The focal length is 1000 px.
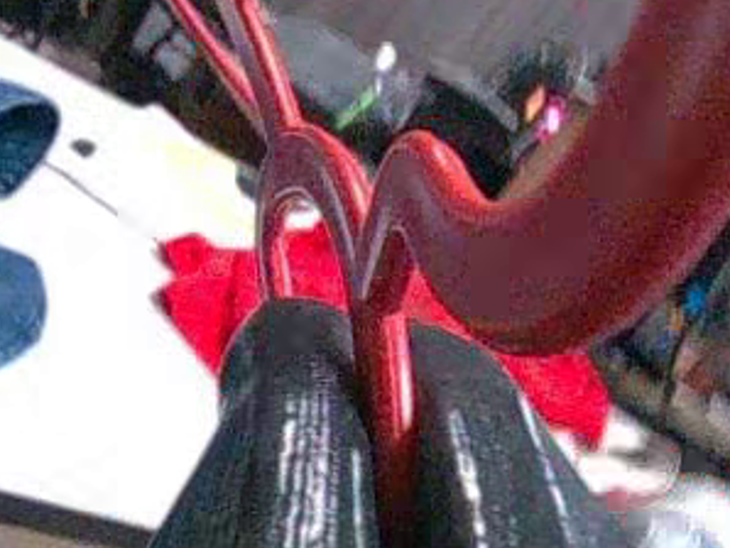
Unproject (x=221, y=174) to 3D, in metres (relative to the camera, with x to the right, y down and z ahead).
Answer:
(-0.141, -0.098, 0.968)

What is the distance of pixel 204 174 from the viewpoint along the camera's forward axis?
3.053 ft

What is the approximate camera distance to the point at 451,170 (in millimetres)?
66

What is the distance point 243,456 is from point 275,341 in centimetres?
1.3

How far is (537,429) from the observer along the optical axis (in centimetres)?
7.3

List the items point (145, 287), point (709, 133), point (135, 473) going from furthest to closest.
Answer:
point (145, 287) → point (135, 473) → point (709, 133)

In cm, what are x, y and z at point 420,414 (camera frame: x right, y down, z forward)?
(0.4, 1.0, 7.3)

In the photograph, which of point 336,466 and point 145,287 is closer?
point 336,466

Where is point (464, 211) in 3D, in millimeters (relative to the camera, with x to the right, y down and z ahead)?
(6, -4, 62)

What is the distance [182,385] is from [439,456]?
0.489 metres

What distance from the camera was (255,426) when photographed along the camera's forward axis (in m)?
0.068

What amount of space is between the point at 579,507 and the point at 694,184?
2.4 centimetres

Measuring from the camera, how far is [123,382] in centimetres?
50.2

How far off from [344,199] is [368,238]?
0.037 ft

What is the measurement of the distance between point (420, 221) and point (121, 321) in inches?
20.28

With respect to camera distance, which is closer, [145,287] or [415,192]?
[415,192]

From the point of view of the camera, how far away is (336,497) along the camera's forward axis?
0.064 m

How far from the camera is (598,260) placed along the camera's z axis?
5.6cm

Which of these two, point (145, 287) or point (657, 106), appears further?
point (145, 287)

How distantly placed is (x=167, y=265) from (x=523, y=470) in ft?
2.095

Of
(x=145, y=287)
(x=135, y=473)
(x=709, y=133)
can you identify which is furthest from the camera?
(x=145, y=287)

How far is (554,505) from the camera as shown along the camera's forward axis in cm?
6.7

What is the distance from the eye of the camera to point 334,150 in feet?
0.309
